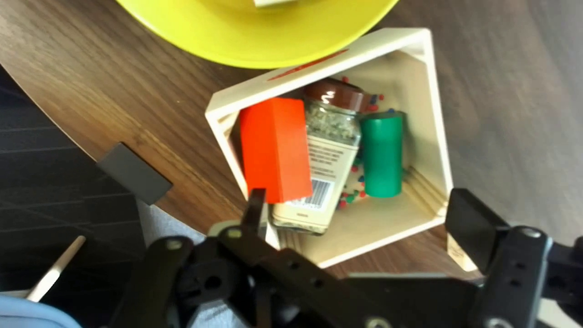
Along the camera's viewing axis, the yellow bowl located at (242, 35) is 8 inches out.
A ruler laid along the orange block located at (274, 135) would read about 2 inches.
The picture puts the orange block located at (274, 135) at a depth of 7 inches.
